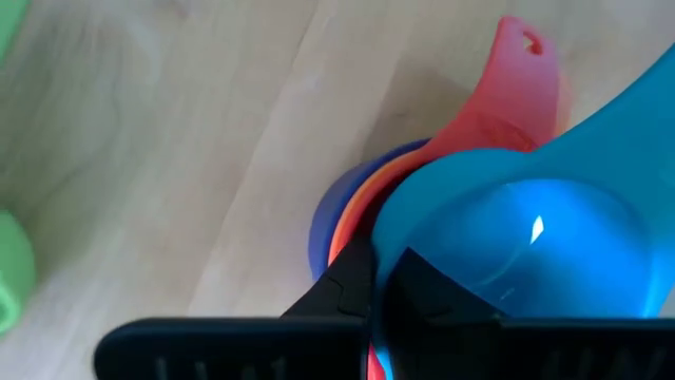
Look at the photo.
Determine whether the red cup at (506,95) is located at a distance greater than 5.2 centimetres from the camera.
yes

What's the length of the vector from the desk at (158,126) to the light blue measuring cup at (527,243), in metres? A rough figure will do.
~0.15 metres

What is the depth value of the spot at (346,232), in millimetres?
~102 millimetres

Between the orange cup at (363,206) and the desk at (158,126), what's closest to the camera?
the orange cup

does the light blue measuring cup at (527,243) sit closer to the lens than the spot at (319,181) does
yes

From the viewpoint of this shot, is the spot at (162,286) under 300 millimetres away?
yes

